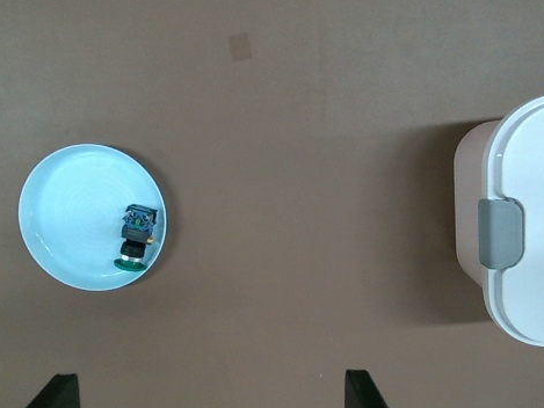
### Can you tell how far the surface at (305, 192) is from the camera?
561 millimeters

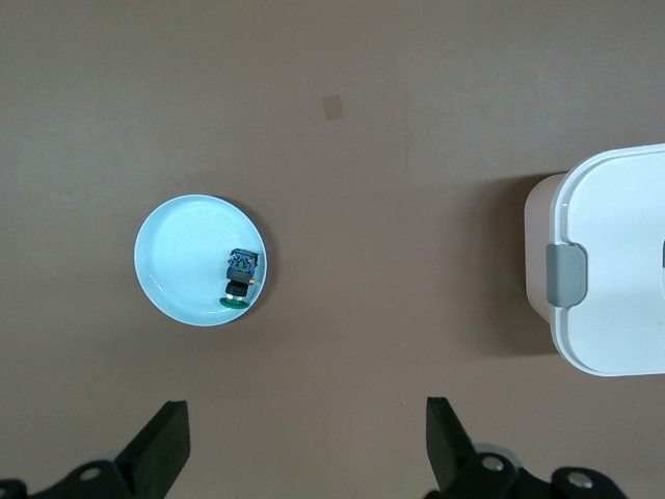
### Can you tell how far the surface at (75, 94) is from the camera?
539 millimeters

